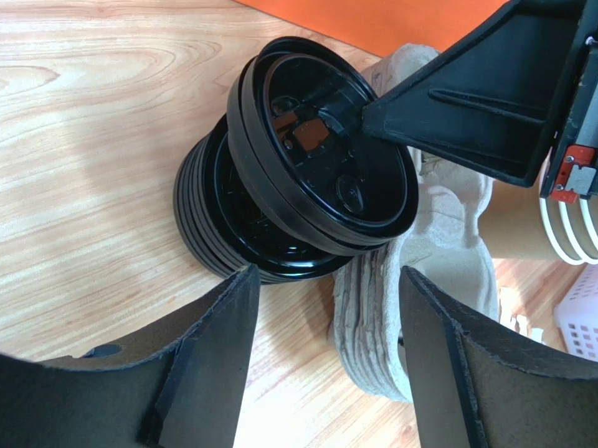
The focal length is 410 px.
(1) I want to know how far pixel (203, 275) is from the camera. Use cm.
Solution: approx. 23.1cm
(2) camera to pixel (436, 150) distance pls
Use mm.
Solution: approx. 166mm
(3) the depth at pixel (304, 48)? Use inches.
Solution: approx. 6.6in
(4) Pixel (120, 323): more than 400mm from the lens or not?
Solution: no
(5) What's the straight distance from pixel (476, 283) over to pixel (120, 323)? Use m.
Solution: approx. 0.210m
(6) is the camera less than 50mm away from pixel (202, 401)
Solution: no
